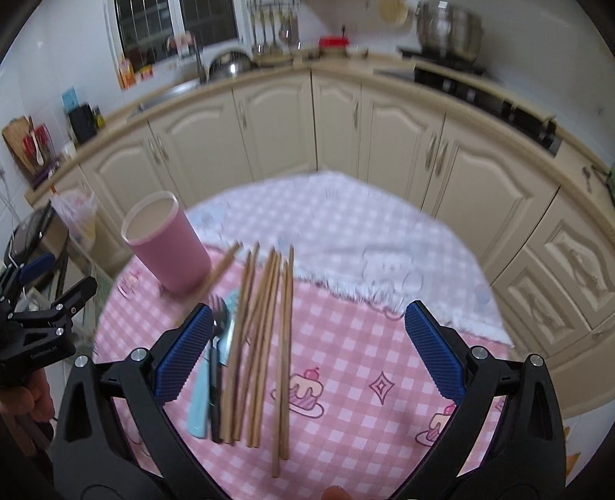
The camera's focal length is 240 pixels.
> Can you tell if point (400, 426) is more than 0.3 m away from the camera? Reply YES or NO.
NO
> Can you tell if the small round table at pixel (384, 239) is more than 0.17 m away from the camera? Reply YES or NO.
YES
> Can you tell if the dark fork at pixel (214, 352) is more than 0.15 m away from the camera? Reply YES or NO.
YES
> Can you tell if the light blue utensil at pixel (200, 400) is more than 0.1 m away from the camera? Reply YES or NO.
YES
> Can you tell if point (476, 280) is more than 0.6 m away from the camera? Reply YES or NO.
NO
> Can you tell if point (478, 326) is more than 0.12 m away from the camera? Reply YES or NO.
YES
